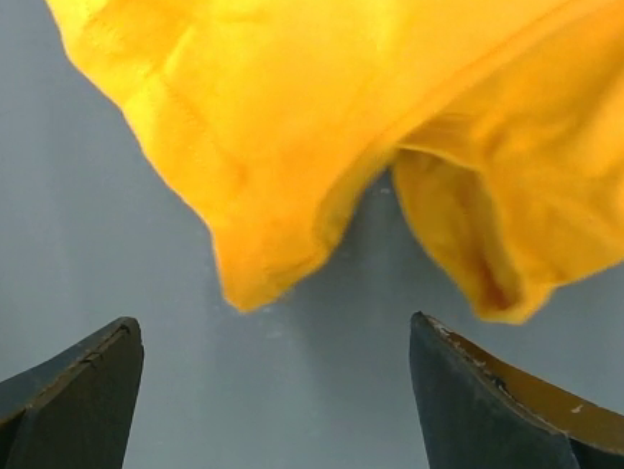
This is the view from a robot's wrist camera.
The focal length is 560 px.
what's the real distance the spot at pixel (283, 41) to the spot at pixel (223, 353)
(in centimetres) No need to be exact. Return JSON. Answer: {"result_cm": 10}
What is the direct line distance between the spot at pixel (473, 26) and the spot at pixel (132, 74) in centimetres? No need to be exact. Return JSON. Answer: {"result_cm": 11}
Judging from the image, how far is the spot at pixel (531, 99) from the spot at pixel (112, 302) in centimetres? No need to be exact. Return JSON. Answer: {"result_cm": 15}
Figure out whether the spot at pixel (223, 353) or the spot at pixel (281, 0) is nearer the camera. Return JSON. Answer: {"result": "spot at pixel (281, 0)"}
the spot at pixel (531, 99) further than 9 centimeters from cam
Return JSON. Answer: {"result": true}
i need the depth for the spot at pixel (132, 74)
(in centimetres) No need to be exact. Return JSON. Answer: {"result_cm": 18}
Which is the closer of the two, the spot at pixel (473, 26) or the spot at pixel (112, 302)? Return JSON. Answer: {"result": "spot at pixel (473, 26)"}
